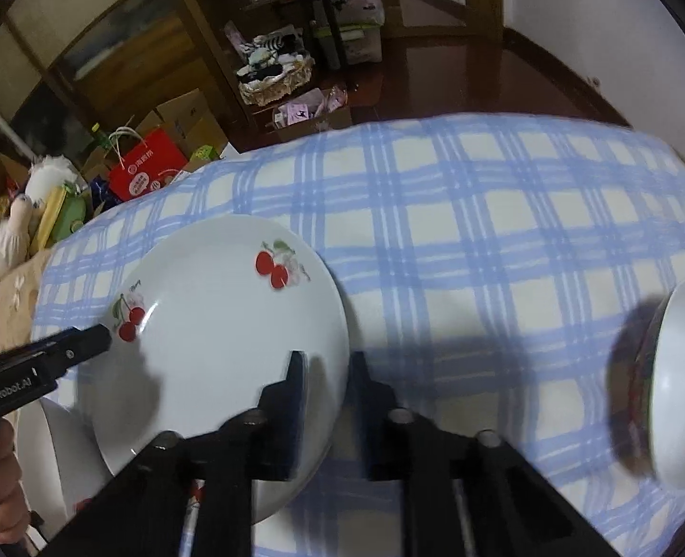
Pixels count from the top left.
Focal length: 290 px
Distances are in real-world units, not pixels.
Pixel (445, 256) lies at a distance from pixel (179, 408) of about 18.2 centimetres.
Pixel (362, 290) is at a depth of 15.2 centimetres.
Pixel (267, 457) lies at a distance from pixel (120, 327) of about 17.5 centimetres.
